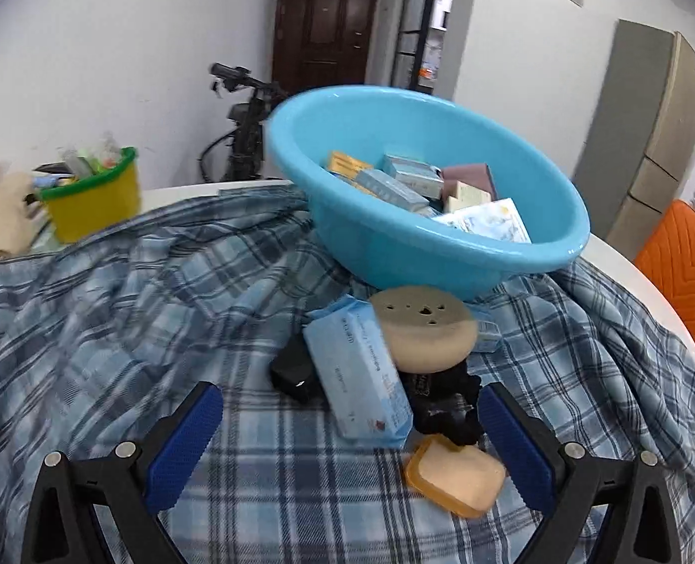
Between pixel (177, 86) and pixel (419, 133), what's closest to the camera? Pixel (419, 133)
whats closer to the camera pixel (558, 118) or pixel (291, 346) Pixel (291, 346)
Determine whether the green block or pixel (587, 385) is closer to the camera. No green block in this image
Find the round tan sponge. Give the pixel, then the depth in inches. (424, 330), 7 inches
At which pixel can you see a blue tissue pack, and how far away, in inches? (359, 378), 6 inches
